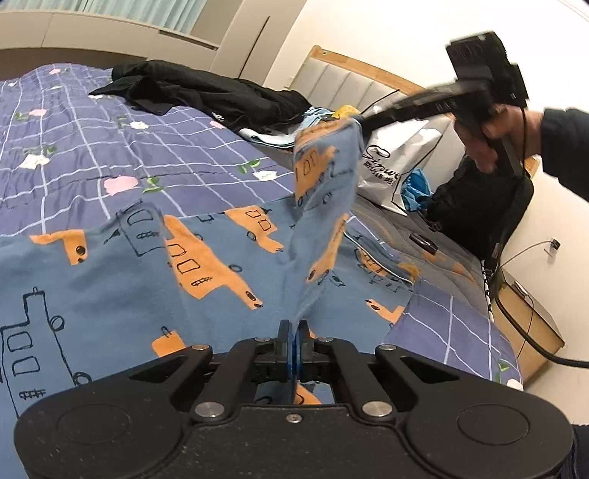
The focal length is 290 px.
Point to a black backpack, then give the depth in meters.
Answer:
[478, 209], 0.876 meters

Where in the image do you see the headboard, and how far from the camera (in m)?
(352, 83), 1.454 m

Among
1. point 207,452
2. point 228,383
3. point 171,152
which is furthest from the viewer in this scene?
point 171,152

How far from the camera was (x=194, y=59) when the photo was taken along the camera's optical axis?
1503mm

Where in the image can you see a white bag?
[398,163]

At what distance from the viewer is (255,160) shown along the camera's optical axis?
49.8cm

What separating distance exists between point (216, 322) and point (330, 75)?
5.645 feet

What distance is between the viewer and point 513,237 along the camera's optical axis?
3.985ft

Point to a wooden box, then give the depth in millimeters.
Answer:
(531, 320), 899 millimeters

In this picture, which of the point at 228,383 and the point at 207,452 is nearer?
the point at 207,452

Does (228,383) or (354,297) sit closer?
(228,383)

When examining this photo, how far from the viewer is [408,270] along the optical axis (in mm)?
359

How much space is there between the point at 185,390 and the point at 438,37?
1.935 m

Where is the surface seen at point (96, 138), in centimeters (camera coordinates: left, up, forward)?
(27.6, 14.6, 31.2)

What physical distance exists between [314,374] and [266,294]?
0.364ft

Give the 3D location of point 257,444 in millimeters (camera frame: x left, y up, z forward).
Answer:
(7, -41, 47)

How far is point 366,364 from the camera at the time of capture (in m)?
0.082

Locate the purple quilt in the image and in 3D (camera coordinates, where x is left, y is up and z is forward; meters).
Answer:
(62, 155), at (0.285, 0.109, 0.255)

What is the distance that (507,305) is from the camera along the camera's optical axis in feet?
3.155

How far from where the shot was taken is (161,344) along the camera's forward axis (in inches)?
5.41

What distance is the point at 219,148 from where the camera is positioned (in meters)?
0.489

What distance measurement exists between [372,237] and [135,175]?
0.328 meters
